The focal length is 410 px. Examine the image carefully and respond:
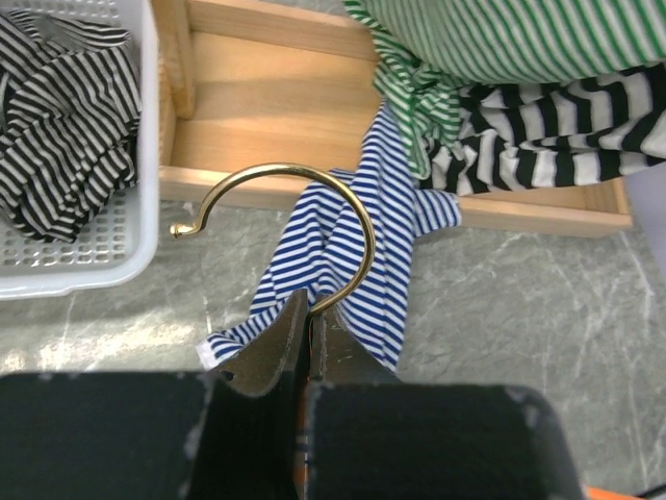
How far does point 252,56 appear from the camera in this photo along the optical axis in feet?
1.639

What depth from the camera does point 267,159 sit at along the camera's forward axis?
469mm

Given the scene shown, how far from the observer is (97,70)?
36.3 centimetres

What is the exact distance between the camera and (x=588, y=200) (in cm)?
55.0

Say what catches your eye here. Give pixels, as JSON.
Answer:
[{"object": "gold metal hook", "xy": [364, 222]}]

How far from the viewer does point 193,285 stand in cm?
41.8

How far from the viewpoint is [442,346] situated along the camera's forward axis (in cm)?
46.0

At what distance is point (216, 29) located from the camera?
1.597 ft

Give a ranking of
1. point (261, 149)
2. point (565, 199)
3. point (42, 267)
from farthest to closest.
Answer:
point (565, 199)
point (261, 149)
point (42, 267)

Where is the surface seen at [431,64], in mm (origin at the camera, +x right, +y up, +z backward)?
(96, 182, -390)

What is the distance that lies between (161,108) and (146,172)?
0.104 m

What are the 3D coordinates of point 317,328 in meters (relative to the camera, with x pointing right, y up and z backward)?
(-0.004, -0.020, -0.107)

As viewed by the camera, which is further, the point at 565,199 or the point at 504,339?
the point at 565,199

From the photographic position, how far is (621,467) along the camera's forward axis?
469mm

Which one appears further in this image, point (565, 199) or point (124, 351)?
point (565, 199)

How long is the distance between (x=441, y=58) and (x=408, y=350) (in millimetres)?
298

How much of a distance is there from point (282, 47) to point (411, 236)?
30.0cm

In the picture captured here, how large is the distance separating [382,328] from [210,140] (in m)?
0.281
